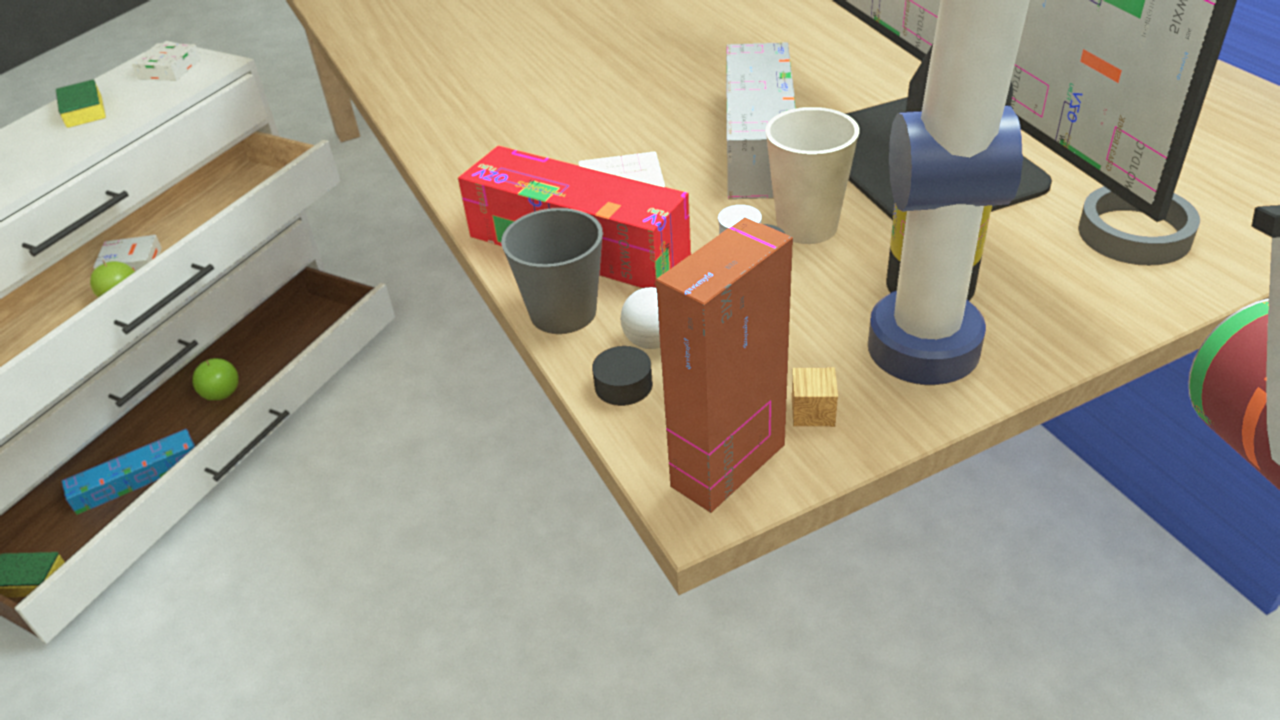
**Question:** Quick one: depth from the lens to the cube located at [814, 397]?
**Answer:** About 750 millimetres.

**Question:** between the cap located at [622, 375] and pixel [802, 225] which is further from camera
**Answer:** Pixel [802, 225].

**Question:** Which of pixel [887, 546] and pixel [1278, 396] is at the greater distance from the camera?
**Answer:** Pixel [887, 546].

